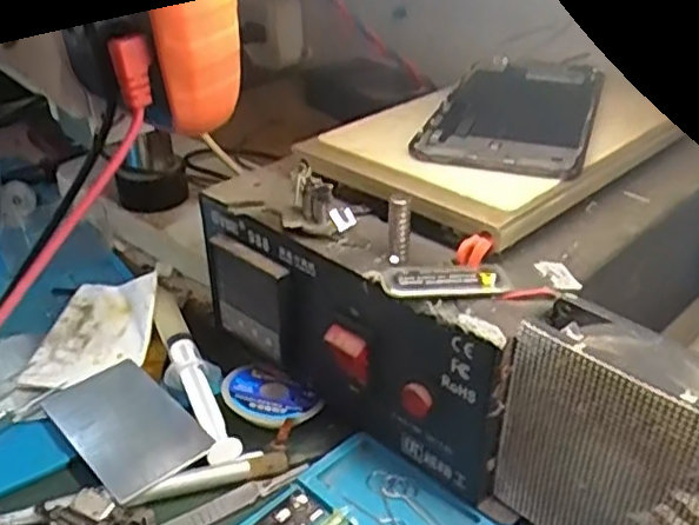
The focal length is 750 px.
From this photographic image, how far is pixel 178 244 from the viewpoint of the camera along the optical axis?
1.415 feet

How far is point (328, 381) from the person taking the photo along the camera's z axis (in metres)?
0.327

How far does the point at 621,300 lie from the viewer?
0.311m

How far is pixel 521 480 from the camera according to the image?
0.879ft

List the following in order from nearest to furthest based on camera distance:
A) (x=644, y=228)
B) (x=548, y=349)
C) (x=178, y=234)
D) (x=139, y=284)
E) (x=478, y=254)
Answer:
1. (x=548, y=349)
2. (x=478, y=254)
3. (x=644, y=228)
4. (x=139, y=284)
5. (x=178, y=234)

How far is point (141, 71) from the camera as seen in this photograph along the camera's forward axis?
246mm

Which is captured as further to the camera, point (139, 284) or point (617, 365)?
point (139, 284)

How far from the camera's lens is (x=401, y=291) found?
254 mm

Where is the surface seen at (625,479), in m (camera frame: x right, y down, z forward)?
(0.087, 0.068, 0.234)

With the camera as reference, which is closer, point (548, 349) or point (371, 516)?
point (548, 349)

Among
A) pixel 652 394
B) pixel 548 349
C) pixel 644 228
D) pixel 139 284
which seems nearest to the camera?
pixel 652 394

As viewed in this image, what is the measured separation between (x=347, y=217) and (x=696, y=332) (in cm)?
20.2

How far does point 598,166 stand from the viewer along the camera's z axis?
12.04 inches

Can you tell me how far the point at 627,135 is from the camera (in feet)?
1.086

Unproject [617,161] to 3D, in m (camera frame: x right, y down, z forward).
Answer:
(0.114, -0.043, 0.317)

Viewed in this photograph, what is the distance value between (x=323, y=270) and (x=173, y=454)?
0.320 ft

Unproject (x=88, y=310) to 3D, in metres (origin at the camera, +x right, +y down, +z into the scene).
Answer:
(-0.133, 0.024, 0.379)

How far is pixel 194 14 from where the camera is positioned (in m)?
0.243

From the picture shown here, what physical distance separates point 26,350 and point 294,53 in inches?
15.13

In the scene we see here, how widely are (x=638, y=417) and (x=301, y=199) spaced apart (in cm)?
14.3

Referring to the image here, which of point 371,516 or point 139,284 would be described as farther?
point 139,284

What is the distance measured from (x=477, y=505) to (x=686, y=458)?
8.6 centimetres

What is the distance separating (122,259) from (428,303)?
260 mm
